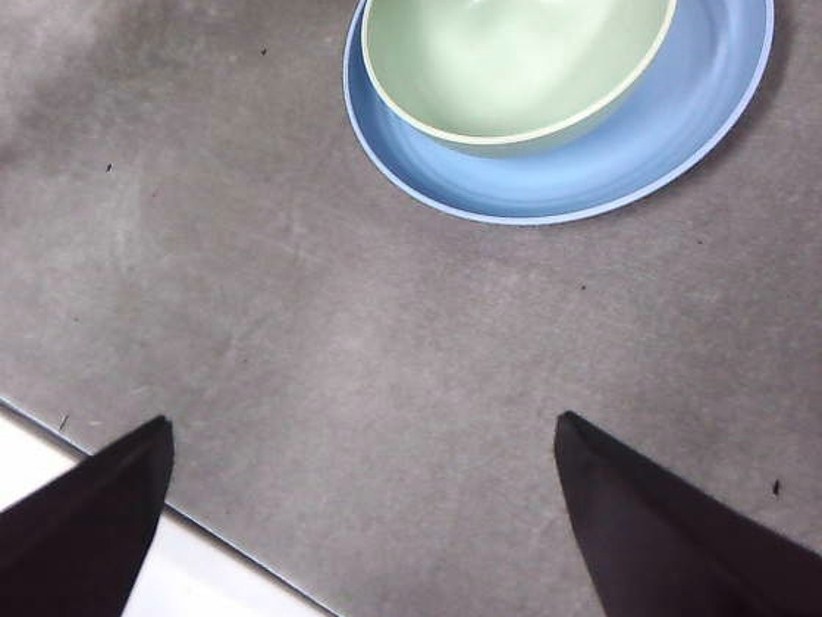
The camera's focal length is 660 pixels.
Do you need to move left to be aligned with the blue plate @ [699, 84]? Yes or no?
no
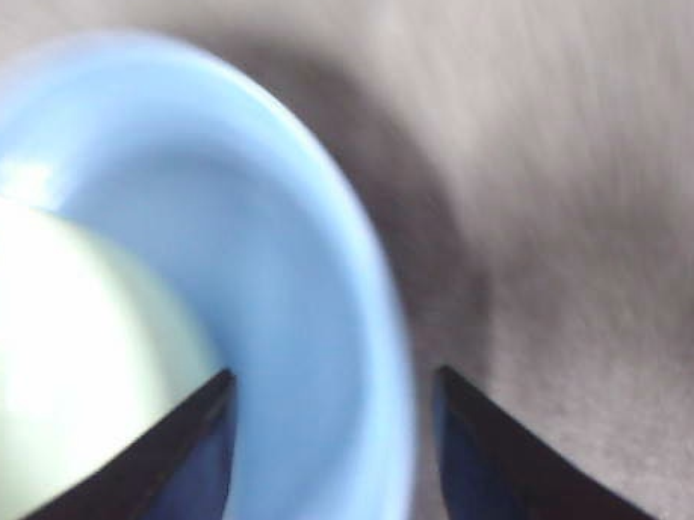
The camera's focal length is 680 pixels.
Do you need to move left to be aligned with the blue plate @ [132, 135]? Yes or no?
yes
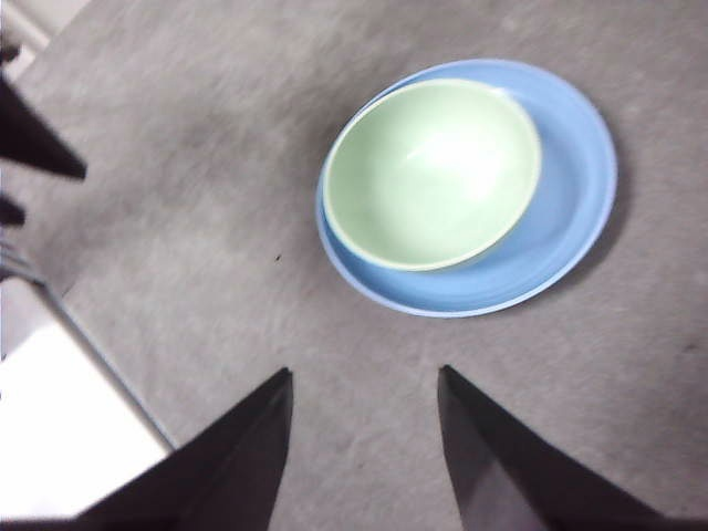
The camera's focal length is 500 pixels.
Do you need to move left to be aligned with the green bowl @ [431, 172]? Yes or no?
no
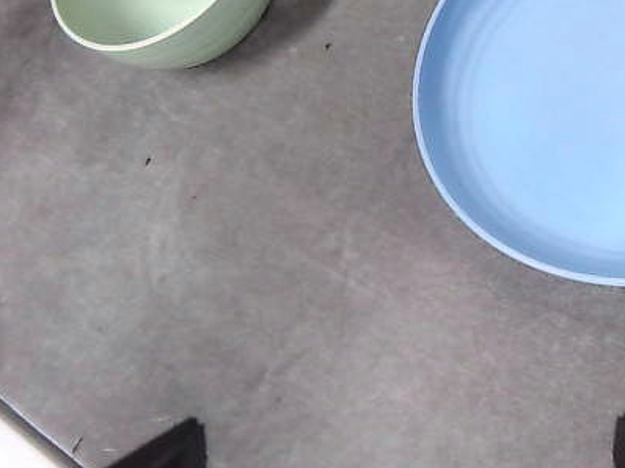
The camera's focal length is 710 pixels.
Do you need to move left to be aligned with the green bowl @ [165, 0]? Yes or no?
yes
